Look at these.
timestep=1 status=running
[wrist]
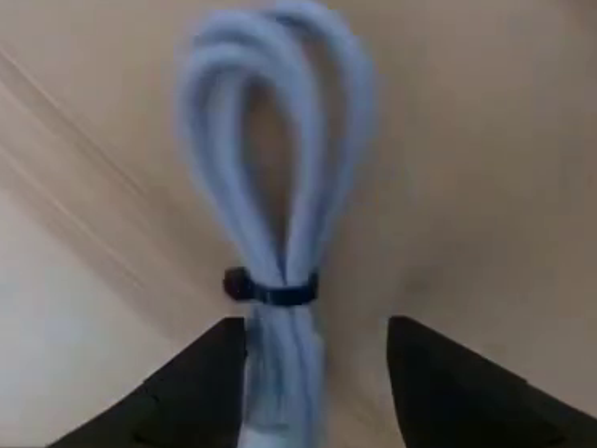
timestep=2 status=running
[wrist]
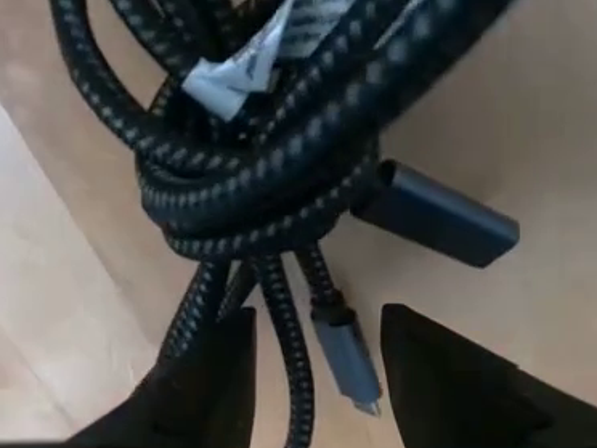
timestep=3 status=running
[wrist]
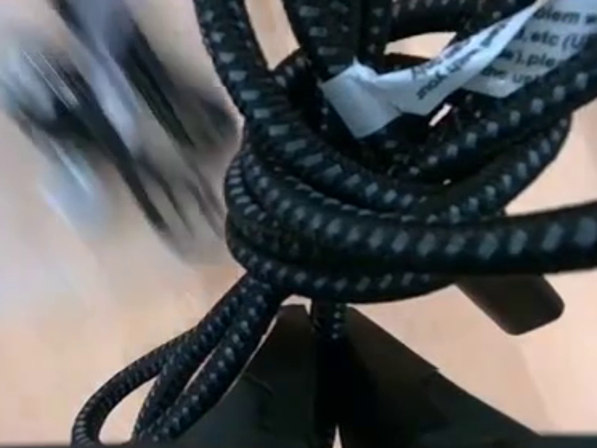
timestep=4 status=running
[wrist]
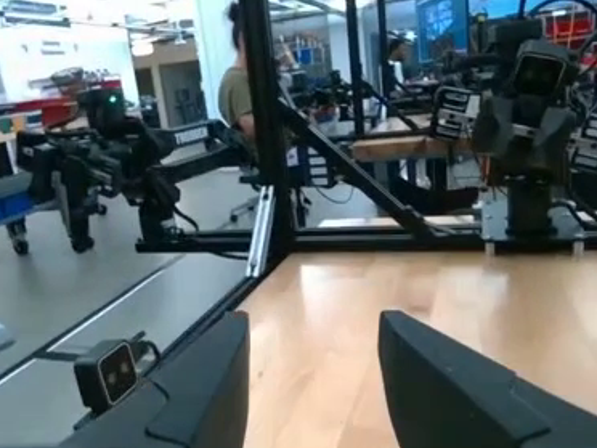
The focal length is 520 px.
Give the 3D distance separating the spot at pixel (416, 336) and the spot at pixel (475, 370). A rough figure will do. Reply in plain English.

approx 15 millimeters

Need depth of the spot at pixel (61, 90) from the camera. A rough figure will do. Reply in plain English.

That's 4922 millimeters.

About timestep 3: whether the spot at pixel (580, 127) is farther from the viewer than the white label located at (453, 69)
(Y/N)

Y

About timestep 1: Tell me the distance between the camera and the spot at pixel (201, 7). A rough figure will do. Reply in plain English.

About 95 millimeters from the camera.

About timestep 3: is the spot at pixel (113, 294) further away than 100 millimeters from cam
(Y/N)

Y

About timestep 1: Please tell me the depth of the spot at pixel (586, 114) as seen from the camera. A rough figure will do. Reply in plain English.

Estimated at 98 millimeters.

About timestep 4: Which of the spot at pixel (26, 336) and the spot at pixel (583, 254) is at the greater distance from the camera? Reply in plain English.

The spot at pixel (26, 336) is the more distant one.

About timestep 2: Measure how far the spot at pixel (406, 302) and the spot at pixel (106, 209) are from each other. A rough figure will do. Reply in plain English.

Just about 70 millimeters.

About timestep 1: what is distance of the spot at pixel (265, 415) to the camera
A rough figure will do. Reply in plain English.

It's about 114 millimeters away.

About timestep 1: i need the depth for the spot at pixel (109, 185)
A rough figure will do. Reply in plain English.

I'd say 108 millimeters.

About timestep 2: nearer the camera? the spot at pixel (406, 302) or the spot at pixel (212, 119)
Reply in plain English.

The spot at pixel (212, 119) is nearer the lens.

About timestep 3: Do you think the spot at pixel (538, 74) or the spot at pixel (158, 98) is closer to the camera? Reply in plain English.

That's the spot at pixel (538, 74).

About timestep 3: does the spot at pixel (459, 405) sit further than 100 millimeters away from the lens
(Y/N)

N

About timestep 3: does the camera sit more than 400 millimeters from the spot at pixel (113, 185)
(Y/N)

N

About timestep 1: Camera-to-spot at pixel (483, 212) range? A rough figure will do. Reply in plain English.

The spot at pixel (483, 212) sits about 105 millimeters away.

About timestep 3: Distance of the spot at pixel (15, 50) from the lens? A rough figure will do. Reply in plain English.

It's 261 millimeters away.

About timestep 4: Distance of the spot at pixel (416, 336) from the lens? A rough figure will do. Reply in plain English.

Approximately 92 millimeters.

